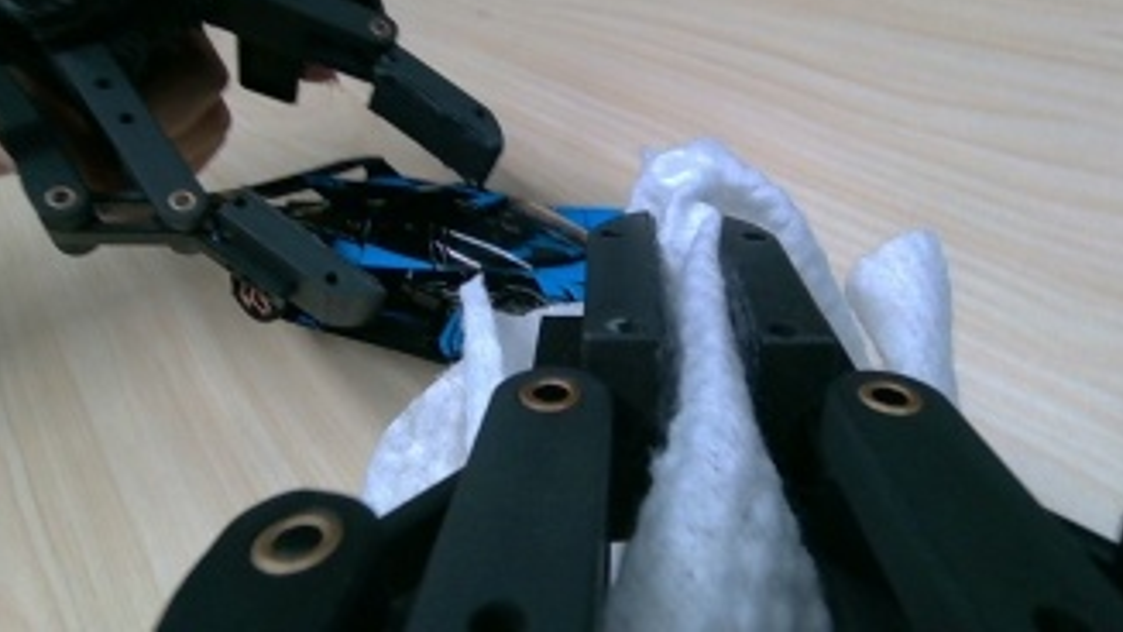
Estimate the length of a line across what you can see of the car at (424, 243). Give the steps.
True span ~ 4.7 cm
Edges: (403, 347), (437, 182)
Span in the image = sqrt((437 - 403)**2 + (347 - 182)**2) = 168 px
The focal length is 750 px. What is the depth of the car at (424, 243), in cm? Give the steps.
Depth = focal length * true span / span in the image = 750 * 4.7 / 168 = 21.0 cm
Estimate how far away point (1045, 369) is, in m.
0.171
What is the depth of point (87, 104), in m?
0.165
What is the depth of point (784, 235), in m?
0.128
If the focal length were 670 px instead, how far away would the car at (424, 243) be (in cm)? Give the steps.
Depth = focal length * true span / span in the image = 670 * 4.7 / 168 = 18.7 cm
